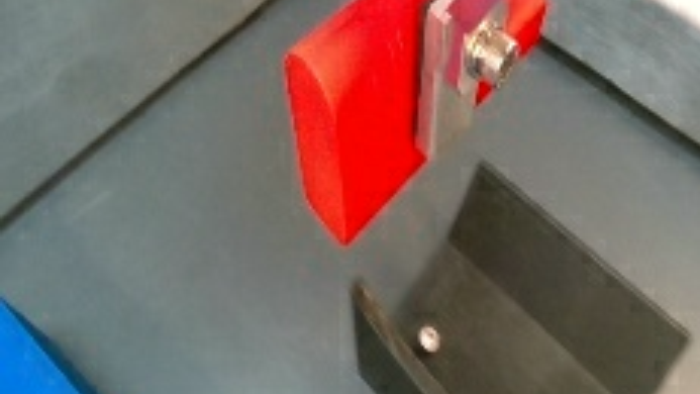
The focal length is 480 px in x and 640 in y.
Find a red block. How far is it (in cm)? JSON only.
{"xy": [353, 83], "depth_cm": 11.8}
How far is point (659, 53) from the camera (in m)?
0.31
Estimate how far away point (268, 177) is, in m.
0.31
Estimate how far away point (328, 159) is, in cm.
12.8
